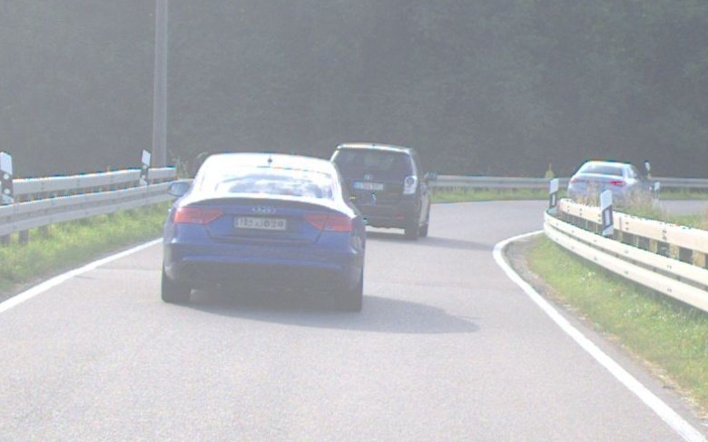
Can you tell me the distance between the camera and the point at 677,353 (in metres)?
22.3

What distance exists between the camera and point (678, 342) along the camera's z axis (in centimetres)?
2312

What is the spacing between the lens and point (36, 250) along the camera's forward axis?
102ft

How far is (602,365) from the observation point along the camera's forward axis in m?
20.7

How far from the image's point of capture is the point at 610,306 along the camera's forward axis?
28285 mm

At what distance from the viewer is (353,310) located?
25.4 metres

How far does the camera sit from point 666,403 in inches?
703

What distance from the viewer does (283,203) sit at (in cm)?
2669

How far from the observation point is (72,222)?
3727 centimetres
